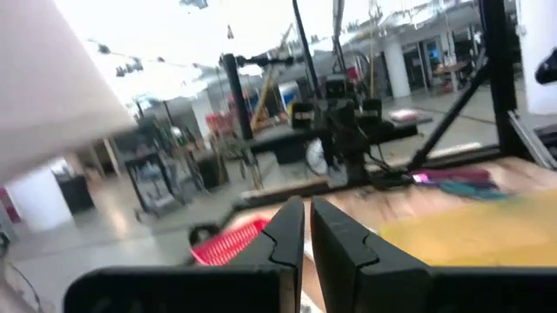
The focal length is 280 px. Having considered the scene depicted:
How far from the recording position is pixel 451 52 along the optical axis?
4202mm

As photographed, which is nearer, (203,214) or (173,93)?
(203,214)

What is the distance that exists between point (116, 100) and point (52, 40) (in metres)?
0.047

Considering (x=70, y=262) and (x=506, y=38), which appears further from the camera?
(x=70, y=262)

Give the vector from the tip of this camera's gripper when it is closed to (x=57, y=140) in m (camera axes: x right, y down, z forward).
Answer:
(-0.126, -0.029, 0.035)

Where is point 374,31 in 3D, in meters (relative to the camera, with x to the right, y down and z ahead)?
(1.416, -1.928, 4.235)

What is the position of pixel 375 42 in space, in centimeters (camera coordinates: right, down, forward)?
(143.6, -177.8, 425.9)

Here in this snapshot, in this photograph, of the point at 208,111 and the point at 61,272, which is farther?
the point at 208,111

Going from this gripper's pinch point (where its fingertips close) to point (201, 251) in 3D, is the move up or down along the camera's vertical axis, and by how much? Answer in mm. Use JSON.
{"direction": "down", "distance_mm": 150}

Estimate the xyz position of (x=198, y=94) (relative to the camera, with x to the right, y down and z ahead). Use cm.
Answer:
(-112.7, -88.9, 386.1)

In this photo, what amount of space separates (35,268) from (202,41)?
3056 mm

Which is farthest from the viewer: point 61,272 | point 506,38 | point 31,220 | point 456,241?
point 31,220

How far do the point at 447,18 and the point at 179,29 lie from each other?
380.6cm

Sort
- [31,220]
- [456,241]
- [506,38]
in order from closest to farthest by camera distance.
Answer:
[456,241]
[506,38]
[31,220]

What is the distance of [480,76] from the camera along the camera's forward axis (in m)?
0.654

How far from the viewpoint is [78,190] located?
401.2 cm

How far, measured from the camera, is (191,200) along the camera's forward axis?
333.7 cm

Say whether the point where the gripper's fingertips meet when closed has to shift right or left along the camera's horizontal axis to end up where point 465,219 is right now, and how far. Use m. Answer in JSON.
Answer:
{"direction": "right", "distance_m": 0.239}

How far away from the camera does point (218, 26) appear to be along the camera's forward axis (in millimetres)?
3538

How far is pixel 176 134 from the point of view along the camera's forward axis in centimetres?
385.8

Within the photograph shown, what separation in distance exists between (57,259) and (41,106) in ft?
11.247

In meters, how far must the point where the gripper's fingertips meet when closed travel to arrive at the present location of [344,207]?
0.576

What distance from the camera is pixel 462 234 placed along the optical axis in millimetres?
353

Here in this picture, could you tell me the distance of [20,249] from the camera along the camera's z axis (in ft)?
10.659

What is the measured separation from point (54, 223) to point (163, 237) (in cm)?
234.5

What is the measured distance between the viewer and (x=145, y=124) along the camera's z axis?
3.623 metres

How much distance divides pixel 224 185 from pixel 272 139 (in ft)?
7.957
